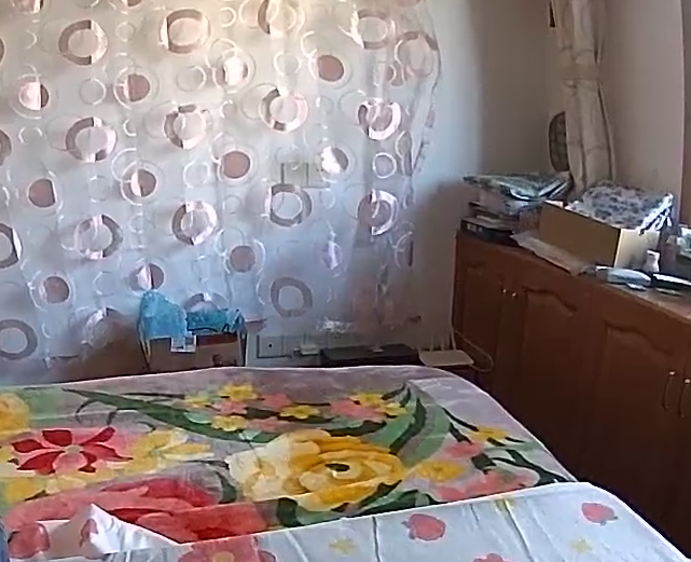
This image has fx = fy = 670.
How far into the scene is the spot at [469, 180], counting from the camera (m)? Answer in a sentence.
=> Relative to the camera, the spot at [469, 180] sits at a depth of 2.23 metres.
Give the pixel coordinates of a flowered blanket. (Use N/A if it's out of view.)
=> [239, 463]
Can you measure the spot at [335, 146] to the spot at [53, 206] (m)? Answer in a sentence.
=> A straight line from the spot at [335, 146] to the spot at [53, 206] would be 0.87 metres long.
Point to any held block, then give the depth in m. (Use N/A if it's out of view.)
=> N/A
